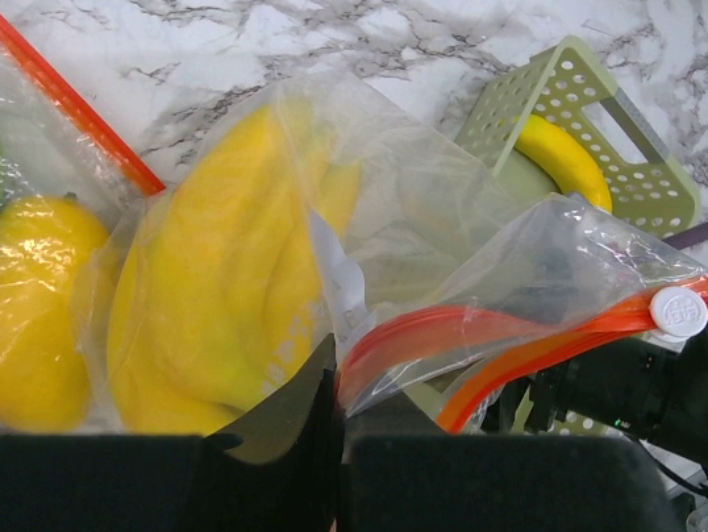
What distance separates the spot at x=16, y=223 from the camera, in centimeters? around 24.2 cm
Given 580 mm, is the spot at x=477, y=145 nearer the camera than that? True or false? true
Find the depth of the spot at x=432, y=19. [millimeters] around 400 mm
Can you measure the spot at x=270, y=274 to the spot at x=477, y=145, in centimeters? around 22.5 cm
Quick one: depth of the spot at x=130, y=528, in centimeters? around 3.0 cm
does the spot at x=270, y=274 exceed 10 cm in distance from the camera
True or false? true
